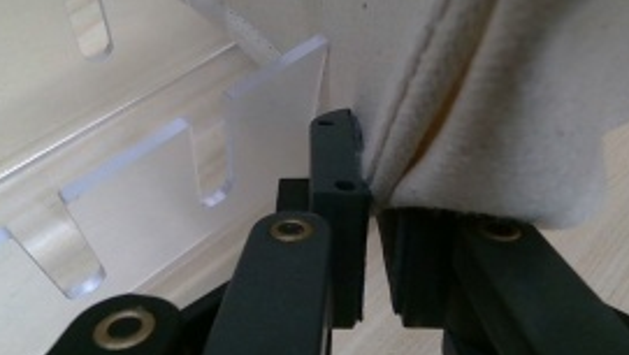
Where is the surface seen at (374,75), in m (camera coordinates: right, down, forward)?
(0.011, -0.019, 0.092)

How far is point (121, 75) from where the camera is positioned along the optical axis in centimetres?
17.6

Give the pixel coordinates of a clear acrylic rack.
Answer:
[73,145]

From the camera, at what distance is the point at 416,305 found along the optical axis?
0.290 feet

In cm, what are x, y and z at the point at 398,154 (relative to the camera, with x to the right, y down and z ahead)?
(1.4, -0.4, 8.2)

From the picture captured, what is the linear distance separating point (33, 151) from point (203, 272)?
0.072 metres

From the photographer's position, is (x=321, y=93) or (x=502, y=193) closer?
(x=502, y=193)

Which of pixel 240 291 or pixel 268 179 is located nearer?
pixel 240 291

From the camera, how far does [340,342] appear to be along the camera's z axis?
154mm

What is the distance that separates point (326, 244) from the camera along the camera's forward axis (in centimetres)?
7.3

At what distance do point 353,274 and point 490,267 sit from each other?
25 millimetres

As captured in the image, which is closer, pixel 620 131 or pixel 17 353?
pixel 17 353

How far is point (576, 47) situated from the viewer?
6.1 cm

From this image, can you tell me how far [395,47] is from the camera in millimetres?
81

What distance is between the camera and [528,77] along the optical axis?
62mm

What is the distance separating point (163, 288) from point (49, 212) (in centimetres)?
4.7

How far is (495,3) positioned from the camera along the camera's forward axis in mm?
59

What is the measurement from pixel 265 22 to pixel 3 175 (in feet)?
0.332
